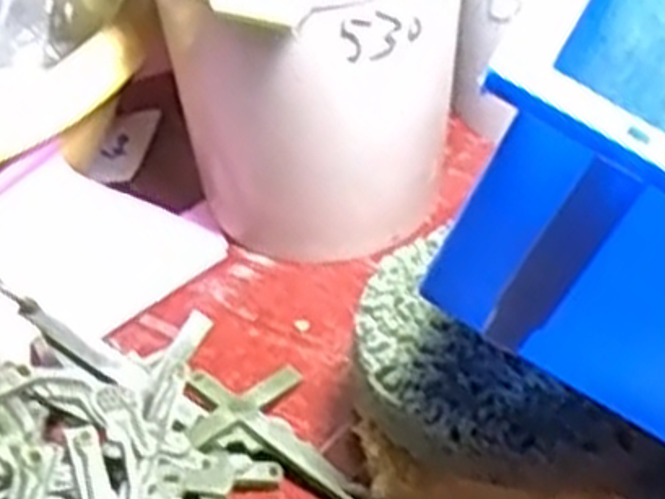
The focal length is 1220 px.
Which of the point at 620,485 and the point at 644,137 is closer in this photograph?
the point at 644,137

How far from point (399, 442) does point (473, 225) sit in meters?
0.09

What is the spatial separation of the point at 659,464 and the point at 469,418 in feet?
0.17

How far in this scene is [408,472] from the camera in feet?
1.16

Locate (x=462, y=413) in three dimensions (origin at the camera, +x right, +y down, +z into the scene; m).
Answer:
(0.035, 0.044, 0.332)

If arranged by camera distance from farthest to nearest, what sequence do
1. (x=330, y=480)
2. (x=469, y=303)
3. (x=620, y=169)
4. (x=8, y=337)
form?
(x=8, y=337)
(x=330, y=480)
(x=469, y=303)
(x=620, y=169)

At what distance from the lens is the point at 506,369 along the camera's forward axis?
33.9cm

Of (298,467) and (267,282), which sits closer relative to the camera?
(298,467)

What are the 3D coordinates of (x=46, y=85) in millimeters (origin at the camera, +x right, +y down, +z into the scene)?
(-103, -59, 440)

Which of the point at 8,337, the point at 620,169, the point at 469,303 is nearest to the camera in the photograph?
the point at 620,169

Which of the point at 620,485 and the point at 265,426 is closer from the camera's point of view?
the point at 620,485

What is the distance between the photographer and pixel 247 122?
1.472ft

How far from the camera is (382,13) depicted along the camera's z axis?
394 millimetres

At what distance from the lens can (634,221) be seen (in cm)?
26.2

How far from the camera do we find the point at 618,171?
0.26m

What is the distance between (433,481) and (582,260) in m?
0.11

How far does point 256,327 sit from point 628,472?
0.520 ft

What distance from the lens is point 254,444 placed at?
392 mm

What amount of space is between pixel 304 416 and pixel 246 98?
0.384 feet

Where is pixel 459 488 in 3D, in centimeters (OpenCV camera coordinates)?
(3.7, 6.9, 35.3)

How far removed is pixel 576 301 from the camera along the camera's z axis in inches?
11.08

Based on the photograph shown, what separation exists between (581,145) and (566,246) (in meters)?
0.03

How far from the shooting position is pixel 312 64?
0.40 metres
